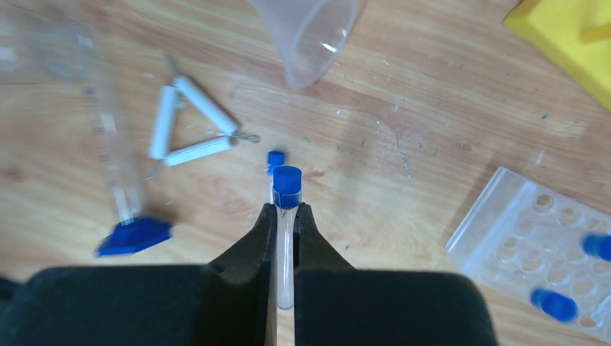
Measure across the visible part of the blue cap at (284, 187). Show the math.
Physical size ≈ 1.2 cm
Edge pixels: (273, 187), (300, 187)
Apparent size = 300 - 273 = 27 px
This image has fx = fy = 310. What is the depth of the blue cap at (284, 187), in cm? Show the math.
Distance from the camera = focal length * physical size / apparent size = 310 * 1.2 / 27 = 13.8 cm
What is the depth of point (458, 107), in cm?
21.1
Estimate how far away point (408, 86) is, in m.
0.211
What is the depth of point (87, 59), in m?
0.232
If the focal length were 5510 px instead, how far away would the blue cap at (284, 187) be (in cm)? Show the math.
Distance from the camera = focal length * physical size / apparent size = 5510 * 1.2 / 27 = 244.9 cm
